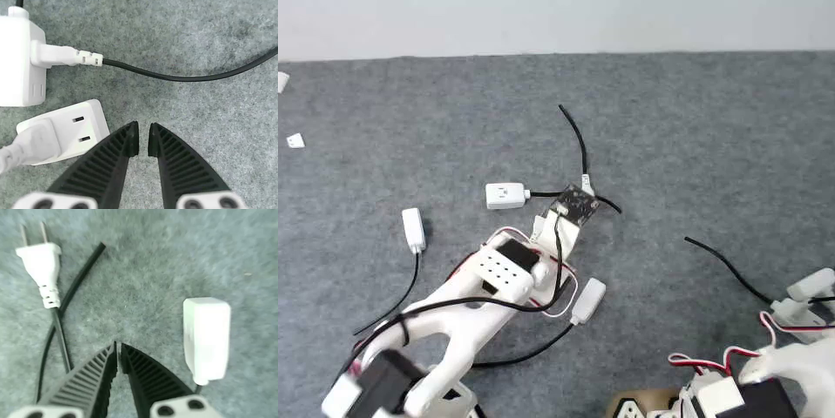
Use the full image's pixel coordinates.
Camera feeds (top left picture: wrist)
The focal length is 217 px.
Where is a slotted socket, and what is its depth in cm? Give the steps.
Position in the image: (70, 125)
Opposite edges: (56, 109), (70, 157)
Size in pixels = √((70 − 56)² + (157 − 109)²) = 50 px
True size ≈ 3.0 cm
Depth = focal length × true size / size in pixels = 217 × 3.0 / 50 = 13.0 cm
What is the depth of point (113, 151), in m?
0.10
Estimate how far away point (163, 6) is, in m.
0.15
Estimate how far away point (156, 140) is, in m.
0.11
